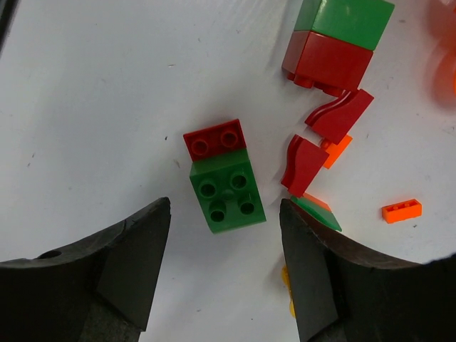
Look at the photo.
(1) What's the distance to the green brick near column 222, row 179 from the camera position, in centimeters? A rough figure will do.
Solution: 14
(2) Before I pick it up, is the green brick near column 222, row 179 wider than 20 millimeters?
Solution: Yes
